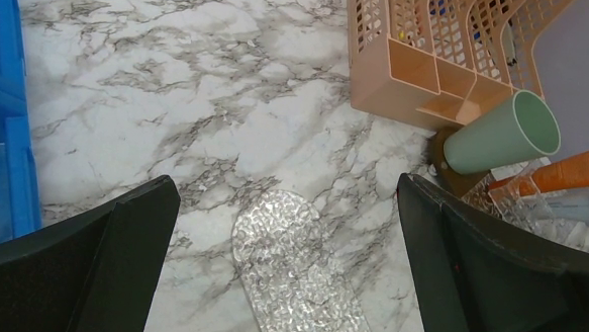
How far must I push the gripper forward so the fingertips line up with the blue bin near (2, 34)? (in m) Roughly 0.194 m ahead of the tips.
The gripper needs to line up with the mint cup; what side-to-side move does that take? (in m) 0.258 m right to line up with the mint cup.
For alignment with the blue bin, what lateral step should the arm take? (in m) I'd say 0.245 m left.
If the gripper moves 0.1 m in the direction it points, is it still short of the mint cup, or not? yes
